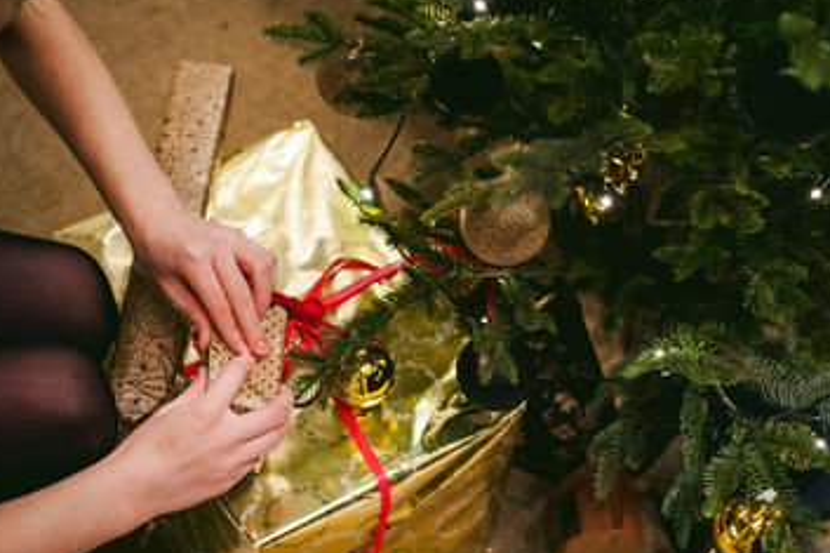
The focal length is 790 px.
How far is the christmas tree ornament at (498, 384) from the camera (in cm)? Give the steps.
Edge pixels: (455, 372), (530, 372)
True size ≈ 8.7 cm
Apparent size = 530 − 455 = 75 px
Distance from the camera = focal length × true size ÷ apparent size = 790 × 8.7 ÷ 75 = 91.6 cm
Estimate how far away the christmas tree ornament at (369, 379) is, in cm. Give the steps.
Edge pixels: (391, 352), (347, 404)
True size ≈ 7.9 cm
Apparent size = √((391 − 347)² + (404 − 352)²) = 68 px
Distance from the camera = focal length × true size ÷ apparent size = 790 × 7.9 ÷ 68 = 91.8 cm
